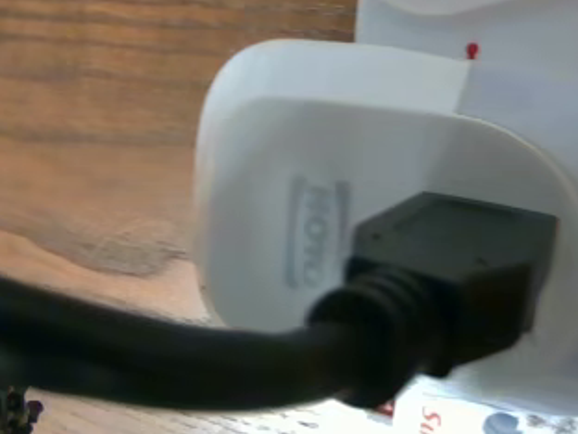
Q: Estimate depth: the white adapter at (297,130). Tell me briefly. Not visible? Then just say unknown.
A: About 7.9cm.
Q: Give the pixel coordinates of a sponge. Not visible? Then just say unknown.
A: unknown
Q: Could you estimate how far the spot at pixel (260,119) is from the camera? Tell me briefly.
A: Close to 8.2cm.
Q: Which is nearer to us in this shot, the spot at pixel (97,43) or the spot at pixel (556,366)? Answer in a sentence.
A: The spot at pixel (556,366) is closer.
